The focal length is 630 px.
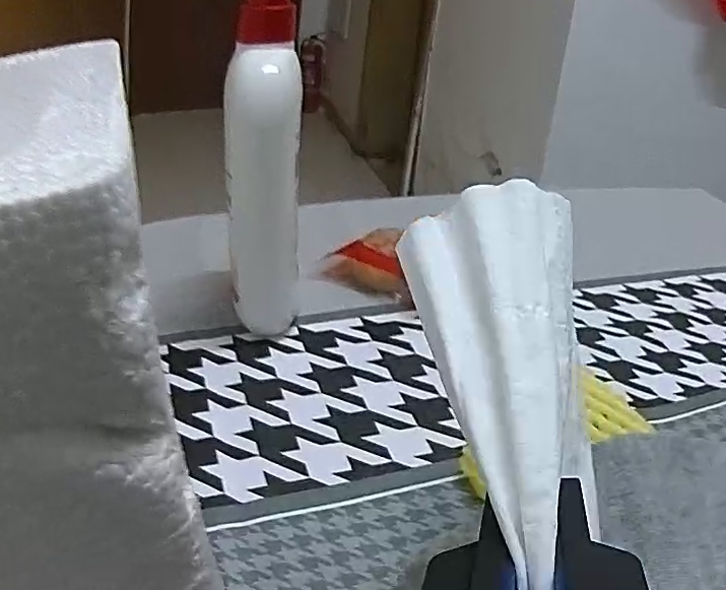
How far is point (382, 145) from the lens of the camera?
111.50 inches

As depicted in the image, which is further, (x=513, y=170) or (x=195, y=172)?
(x=195, y=172)

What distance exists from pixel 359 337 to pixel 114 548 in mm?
228

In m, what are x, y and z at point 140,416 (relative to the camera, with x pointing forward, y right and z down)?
(0.105, -0.040, 0.020)

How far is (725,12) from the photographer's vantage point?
1177 mm

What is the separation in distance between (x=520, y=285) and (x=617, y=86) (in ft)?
4.515

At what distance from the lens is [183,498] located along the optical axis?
0.384 ft

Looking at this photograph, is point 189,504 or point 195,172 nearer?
point 189,504

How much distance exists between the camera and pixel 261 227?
0.298 meters

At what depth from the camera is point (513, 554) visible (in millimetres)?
89

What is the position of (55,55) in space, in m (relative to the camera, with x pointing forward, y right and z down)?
(0.195, -0.116, -0.084)

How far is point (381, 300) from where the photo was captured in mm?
362

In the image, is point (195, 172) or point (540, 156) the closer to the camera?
point (540, 156)

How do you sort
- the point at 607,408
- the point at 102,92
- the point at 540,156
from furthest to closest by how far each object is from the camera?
the point at 540,156
the point at 607,408
the point at 102,92

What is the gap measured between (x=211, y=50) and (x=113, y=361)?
12.291 ft

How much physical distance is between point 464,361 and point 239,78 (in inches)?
8.22

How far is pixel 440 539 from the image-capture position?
0.218m

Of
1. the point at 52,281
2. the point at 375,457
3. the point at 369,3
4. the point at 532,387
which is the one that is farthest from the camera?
the point at 369,3

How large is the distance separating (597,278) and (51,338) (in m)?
0.368

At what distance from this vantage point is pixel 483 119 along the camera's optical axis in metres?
1.641

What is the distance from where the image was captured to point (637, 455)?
0.669 feet

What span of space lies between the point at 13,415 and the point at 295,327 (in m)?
0.250

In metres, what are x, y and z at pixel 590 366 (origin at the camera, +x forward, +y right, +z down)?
(0.307, 0.117, 0.037)
